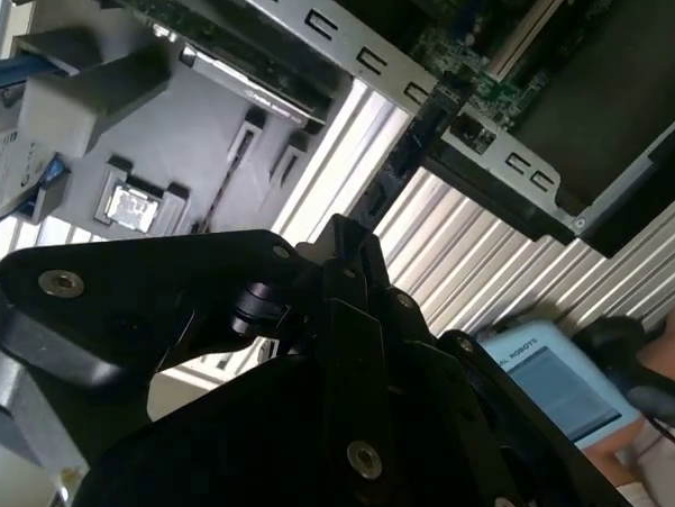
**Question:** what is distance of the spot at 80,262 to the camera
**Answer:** Approximately 7.8 cm.

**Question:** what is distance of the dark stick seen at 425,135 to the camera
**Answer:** Approximately 13.5 cm.

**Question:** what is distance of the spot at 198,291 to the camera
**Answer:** Approximately 9.1 cm.

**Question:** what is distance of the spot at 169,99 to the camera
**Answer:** Approximately 31.9 cm.

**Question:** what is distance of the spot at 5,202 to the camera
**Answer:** Approximately 28.5 cm.

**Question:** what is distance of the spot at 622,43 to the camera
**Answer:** Approximately 28.0 cm.

